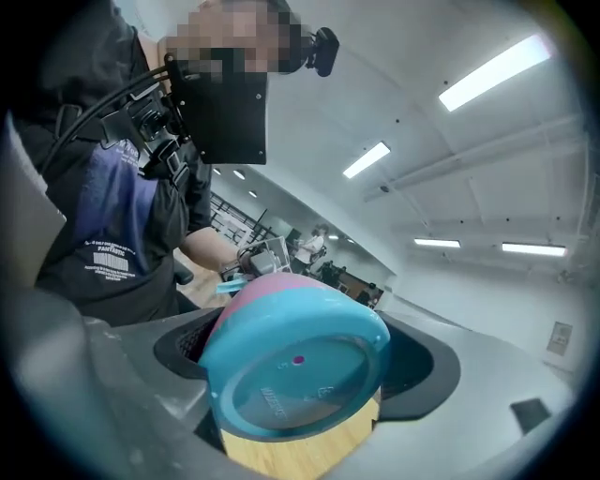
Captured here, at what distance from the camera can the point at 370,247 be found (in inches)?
203.37

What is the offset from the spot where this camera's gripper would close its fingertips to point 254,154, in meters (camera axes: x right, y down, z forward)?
(-0.057, -0.177, 0.075)

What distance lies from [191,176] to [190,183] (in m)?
0.02

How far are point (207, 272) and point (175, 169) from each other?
208.7cm

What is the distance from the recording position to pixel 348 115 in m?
2.52

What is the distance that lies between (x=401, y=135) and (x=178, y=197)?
3.73 m

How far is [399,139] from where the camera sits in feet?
7.44

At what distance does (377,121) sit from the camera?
2.24m

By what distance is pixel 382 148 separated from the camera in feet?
6.29

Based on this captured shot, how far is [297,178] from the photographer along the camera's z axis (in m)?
4.45

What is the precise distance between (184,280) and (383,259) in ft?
20.89

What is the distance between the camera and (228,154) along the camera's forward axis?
0.18 metres

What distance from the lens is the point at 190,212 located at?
344 millimetres

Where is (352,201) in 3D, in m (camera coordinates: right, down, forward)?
(1.986, -1.423, 4.885)

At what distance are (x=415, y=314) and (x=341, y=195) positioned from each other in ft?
16.96

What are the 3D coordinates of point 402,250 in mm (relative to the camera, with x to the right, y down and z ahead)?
(4739, 493, 5595)

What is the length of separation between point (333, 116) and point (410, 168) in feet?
7.34

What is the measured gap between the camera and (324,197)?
4.67 metres

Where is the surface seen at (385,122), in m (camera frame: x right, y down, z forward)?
(1.803, -2.437, 2.146)
